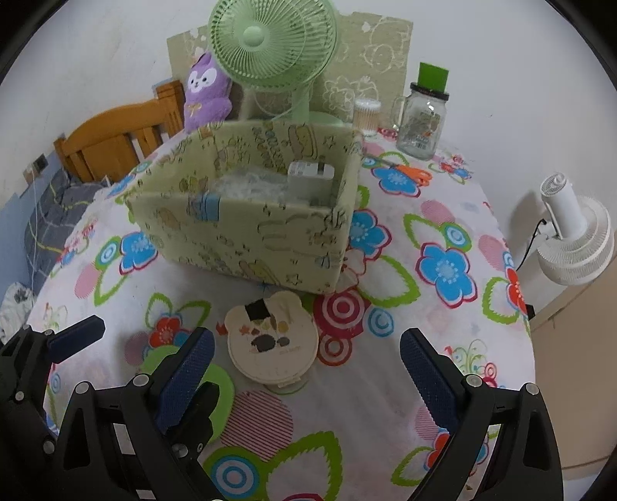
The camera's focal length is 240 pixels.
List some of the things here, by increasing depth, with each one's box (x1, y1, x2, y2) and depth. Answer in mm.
- patterned storage box: [126, 121, 362, 294]; 165 mm
- bear-shaped compact case: [224, 291, 319, 387]; 185 mm
- clear plastic bag: [209, 166, 308, 205]; 249 mm
- glass jar: [392, 83, 449, 160]; 327 mm
- purple plush toy: [184, 51, 232, 132]; 390 mm
- cotton swab container: [353, 98, 381, 136]; 396 mm

